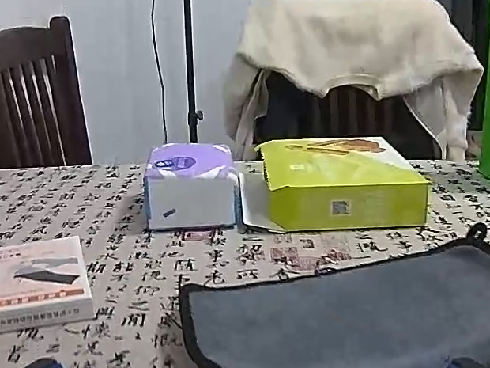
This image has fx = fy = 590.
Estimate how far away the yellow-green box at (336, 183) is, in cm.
65.3
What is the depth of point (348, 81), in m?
1.55
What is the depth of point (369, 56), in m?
1.54
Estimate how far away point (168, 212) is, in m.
0.64
